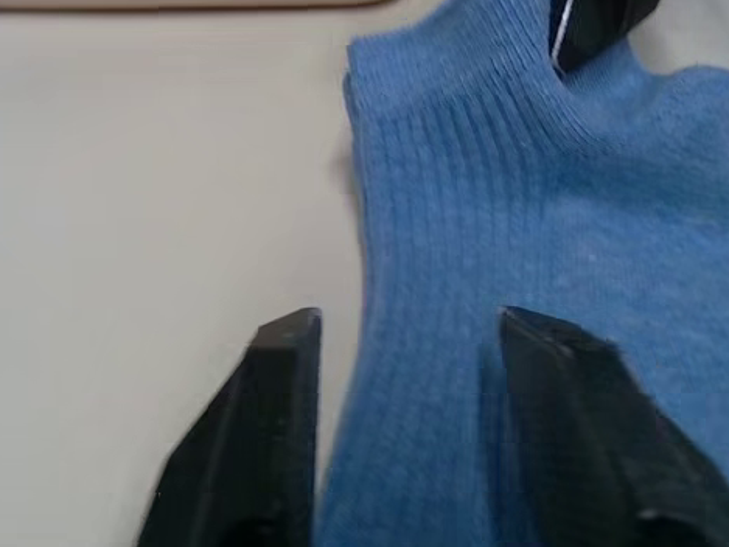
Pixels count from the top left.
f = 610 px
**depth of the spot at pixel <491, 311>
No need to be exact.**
The spot at pixel <491, 311> sits about 12 centimeters away.

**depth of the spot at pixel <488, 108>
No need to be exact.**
The spot at pixel <488, 108> sits about 13 centimeters away.

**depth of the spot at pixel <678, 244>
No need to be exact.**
The spot at pixel <678, 244> sits about 13 centimeters away.

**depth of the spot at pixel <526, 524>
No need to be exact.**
The spot at pixel <526, 524> sits about 9 centimeters away.

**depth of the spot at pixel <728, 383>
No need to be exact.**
The spot at pixel <728, 383> sits about 11 centimeters away.

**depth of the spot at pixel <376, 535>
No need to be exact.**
The spot at pixel <376, 535> sits about 9 centimeters away.

